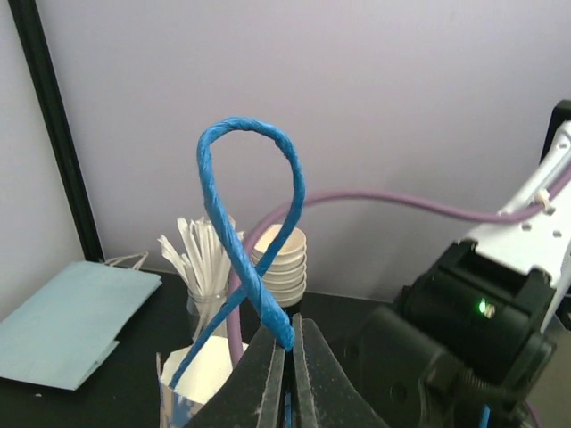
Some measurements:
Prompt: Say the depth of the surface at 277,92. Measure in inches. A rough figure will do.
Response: 24 inches.

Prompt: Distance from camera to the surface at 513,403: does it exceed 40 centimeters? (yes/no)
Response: No.

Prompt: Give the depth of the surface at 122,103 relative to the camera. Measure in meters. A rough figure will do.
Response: 0.67 meters.

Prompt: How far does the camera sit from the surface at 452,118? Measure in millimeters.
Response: 581 millimeters.

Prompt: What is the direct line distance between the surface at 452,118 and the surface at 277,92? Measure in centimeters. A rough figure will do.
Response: 30 centimeters.

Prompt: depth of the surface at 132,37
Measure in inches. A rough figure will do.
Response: 24 inches.

